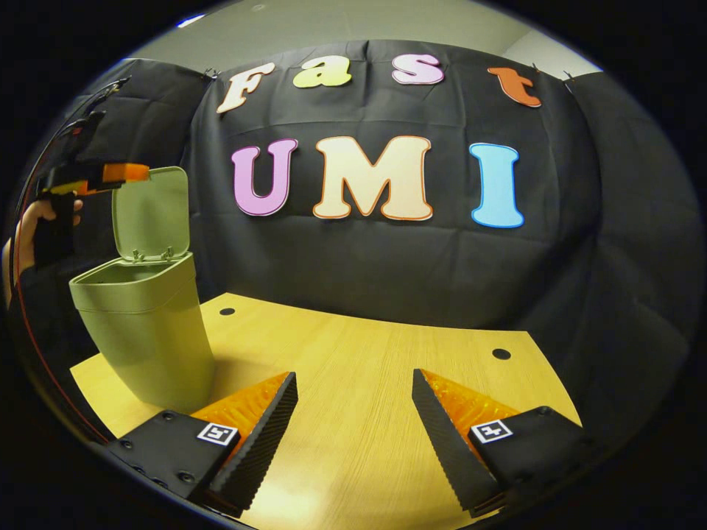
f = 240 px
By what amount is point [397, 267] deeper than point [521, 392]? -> 333 mm.
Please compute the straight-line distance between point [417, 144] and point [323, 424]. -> 772 mm.
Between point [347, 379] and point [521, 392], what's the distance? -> 380 mm.
